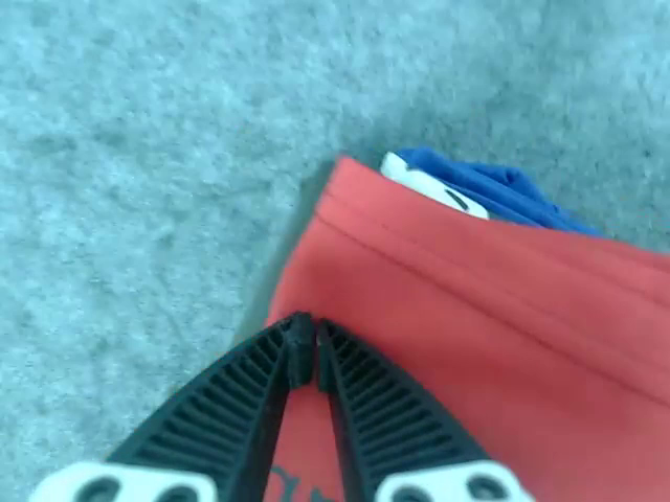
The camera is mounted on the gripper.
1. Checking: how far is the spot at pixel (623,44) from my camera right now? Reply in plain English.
I'd say 175 mm.
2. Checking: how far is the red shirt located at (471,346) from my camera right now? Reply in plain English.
I'd say 125 mm.
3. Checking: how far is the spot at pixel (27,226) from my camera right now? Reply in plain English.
I'd say 156 mm.
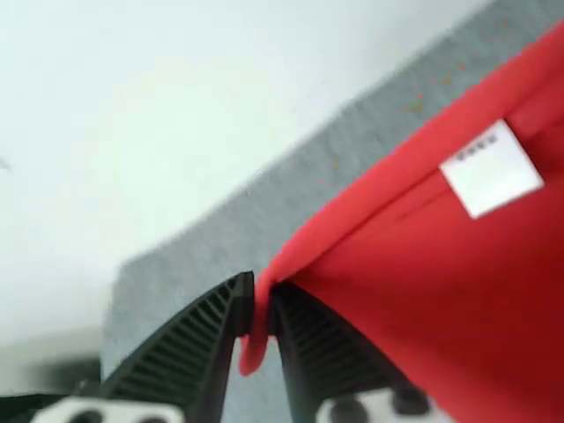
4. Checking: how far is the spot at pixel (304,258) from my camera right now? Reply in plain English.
I'd say 138 mm.
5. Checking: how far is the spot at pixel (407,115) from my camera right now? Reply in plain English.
I'd say 312 mm.
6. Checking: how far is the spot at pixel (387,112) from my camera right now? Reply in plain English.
I'd say 327 mm.
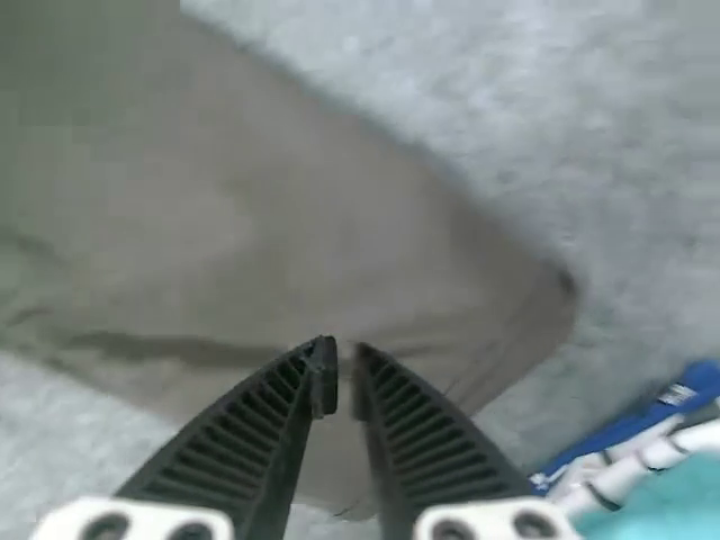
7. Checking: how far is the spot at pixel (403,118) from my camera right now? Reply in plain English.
I'd say 193 mm.
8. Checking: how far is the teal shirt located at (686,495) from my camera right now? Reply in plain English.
I'd say 183 mm.
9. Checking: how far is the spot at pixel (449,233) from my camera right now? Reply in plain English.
I'd say 207 mm.
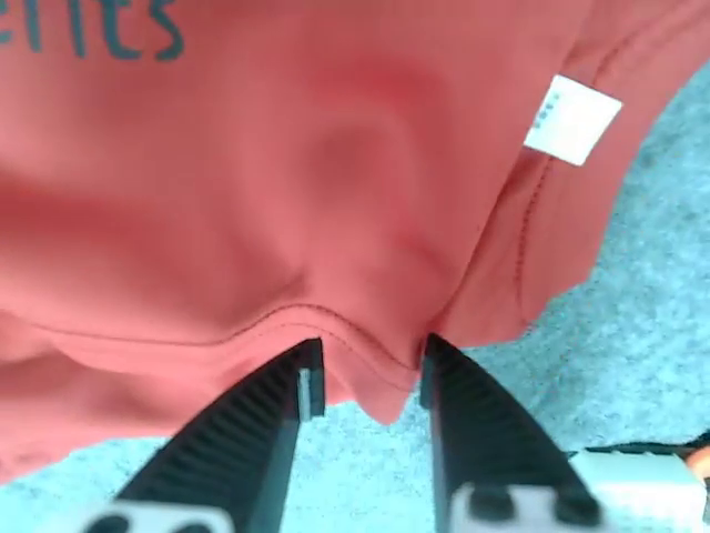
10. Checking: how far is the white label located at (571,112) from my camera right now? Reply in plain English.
I'd say 122 mm.
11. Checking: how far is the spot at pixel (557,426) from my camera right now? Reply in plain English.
I'd say 195 mm.
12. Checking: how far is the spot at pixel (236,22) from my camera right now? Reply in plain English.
I'd say 104 mm.
